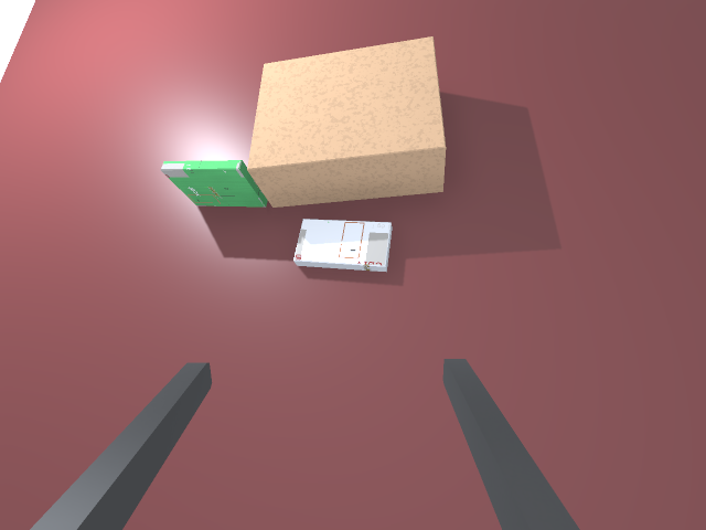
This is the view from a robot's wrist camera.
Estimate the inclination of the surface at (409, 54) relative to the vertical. Approximately 90°.
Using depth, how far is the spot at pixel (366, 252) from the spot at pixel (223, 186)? Approximately 0.148 m.
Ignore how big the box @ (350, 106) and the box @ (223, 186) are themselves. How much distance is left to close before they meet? Approximately 0.006 m.
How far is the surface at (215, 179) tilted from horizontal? Approximately 90°.
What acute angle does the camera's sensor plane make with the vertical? Approximately 64°.
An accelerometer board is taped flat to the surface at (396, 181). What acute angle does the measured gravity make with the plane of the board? Approximately 0°.
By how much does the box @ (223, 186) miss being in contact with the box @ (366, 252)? Approximately 0.049 m.
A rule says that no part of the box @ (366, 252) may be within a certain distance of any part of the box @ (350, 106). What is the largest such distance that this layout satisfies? Approximately 0.023 m.
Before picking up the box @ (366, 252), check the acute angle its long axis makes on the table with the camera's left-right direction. Approximately 9°.
